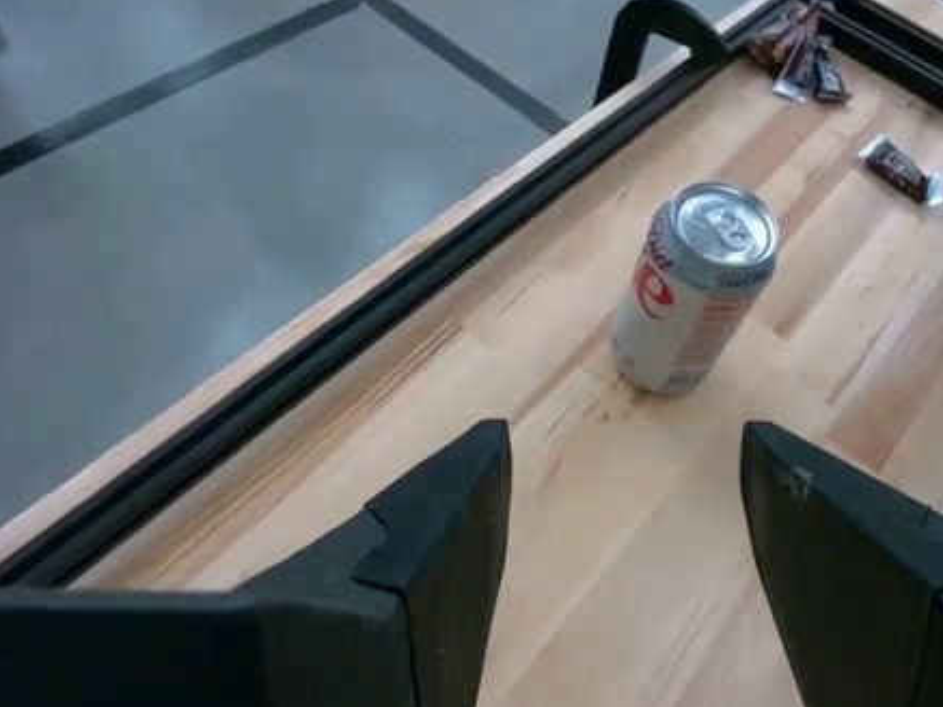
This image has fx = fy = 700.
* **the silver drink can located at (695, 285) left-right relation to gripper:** right
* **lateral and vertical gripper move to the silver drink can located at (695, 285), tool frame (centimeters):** right 5, down 4
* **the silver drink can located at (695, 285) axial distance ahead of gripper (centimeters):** 23
